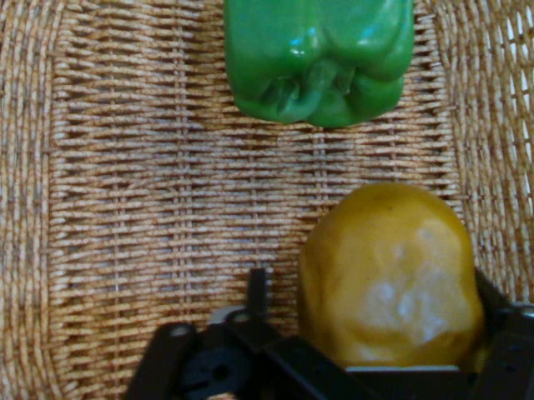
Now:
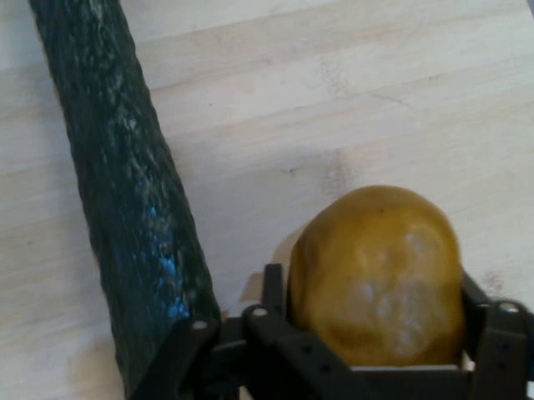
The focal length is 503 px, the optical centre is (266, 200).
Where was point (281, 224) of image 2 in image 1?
out of view
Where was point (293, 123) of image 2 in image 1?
out of view
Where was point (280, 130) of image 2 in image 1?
out of view
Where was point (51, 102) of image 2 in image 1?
out of view
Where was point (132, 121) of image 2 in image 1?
out of view
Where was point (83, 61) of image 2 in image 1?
out of view
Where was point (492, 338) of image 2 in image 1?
on the gripper
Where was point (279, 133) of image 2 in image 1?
out of view
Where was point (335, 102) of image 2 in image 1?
out of view
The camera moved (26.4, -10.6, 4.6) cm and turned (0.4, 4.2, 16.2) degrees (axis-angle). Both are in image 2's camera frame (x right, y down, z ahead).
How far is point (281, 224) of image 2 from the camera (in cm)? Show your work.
Match in image 1: out of view, so can't triangulate
Depth by eye ≈ 22.2 cm
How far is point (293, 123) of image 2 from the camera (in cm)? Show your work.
Match in image 1: out of view, so can't triangulate
Depth by eye ≈ 23.4 cm
